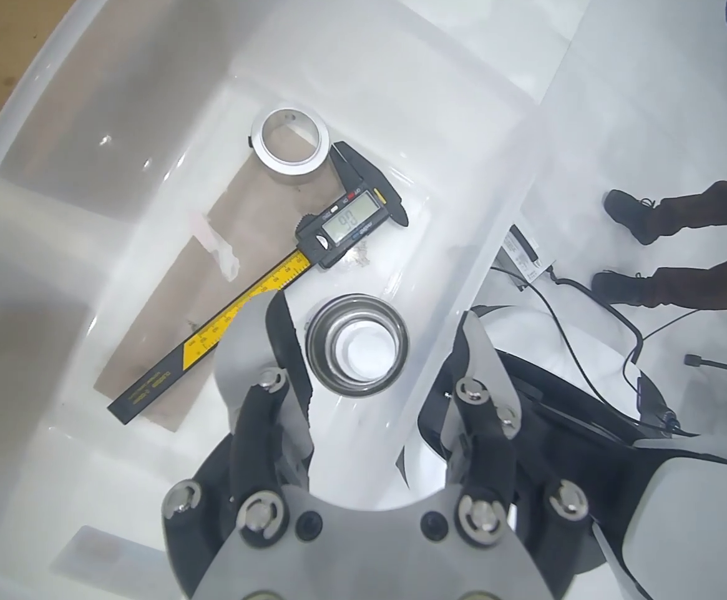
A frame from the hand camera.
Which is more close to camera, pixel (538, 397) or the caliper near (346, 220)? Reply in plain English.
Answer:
the caliper near (346, 220)
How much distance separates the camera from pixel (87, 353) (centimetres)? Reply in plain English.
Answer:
Roughly 18.6 centimetres.
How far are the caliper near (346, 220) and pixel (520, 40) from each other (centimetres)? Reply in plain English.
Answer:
Just about 22.8 centimetres.
